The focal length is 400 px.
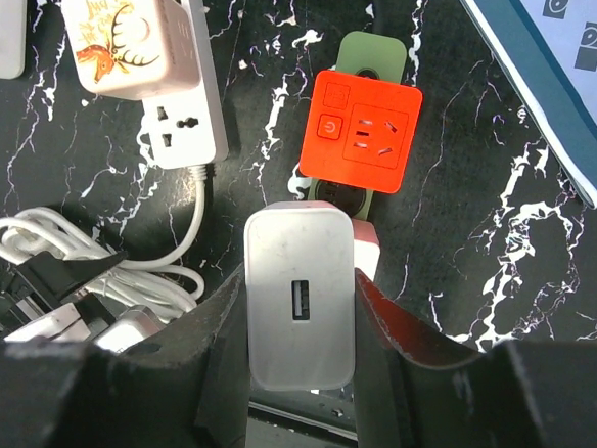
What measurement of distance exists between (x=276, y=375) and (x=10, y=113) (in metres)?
0.35

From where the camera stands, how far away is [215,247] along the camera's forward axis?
1.123 ft

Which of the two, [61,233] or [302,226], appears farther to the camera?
[61,233]

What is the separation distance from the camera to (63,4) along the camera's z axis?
0.23 meters

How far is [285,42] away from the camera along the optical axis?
0.30 meters

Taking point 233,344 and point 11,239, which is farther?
point 11,239

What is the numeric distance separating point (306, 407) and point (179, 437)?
1.109 ft

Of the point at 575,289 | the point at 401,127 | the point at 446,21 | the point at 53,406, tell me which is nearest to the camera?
the point at 53,406

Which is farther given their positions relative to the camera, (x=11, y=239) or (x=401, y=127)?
(x=11, y=239)

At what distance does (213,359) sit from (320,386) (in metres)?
0.05

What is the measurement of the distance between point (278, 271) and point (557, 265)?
0.29 metres

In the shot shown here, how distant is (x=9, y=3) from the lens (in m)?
0.29

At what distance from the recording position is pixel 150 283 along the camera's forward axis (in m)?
0.33

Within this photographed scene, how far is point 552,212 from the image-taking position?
303mm

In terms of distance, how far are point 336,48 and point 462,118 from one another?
10.8cm

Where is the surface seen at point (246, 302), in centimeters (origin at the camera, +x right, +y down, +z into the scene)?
(-1.5, 2.2, 11.6)

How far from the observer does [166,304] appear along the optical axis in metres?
0.34

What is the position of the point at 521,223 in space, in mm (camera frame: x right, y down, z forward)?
(174, 0, 307)

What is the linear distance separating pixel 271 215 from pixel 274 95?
0.714 ft

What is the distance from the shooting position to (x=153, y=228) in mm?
346

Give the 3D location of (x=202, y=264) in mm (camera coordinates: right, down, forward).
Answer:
(-82, 35, 347)

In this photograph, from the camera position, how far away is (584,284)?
31.1 cm

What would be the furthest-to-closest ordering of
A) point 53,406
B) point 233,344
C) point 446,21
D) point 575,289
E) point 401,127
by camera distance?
point 575,289 > point 446,21 > point 401,127 > point 233,344 > point 53,406
